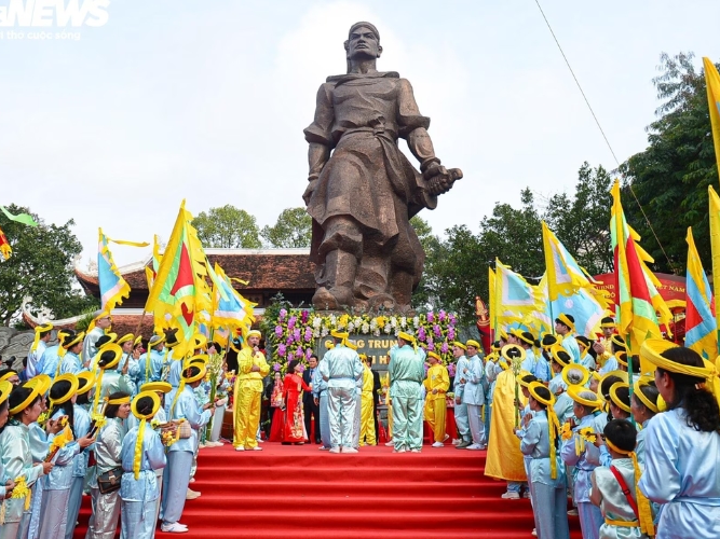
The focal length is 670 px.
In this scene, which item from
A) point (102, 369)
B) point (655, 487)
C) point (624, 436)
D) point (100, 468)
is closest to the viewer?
point (655, 487)

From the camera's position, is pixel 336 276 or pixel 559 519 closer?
pixel 559 519

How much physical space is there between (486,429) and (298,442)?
288 cm

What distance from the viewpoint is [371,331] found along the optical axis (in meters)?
11.9

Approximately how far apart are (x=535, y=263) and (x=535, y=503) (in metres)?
17.4

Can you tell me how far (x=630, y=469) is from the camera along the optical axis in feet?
12.6

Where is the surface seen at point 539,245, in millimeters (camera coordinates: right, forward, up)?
(6201, 23358, 842)

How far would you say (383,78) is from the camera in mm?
13902

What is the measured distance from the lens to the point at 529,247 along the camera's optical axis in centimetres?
2343

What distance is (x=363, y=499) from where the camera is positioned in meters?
6.74

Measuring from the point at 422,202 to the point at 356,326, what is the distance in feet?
10.5

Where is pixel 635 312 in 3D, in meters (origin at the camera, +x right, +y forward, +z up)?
(2.12, 5.20, -0.33)

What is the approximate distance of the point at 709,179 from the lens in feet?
57.9

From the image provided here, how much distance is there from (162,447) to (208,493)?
72.7 inches

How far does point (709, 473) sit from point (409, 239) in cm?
1054

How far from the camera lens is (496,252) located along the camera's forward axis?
76.3 ft

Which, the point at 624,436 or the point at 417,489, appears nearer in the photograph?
the point at 624,436

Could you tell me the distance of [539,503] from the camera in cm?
570

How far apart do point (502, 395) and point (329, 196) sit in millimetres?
6707

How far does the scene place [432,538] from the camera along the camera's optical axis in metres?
6.07

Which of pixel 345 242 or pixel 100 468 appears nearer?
pixel 100 468

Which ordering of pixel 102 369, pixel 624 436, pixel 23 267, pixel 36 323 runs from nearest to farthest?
1. pixel 624 436
2. pixel 102 369
3. pixel 36 323
4. pixel 23 267

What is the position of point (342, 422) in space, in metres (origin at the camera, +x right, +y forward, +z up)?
(-0.21, 8.37, -1.90)
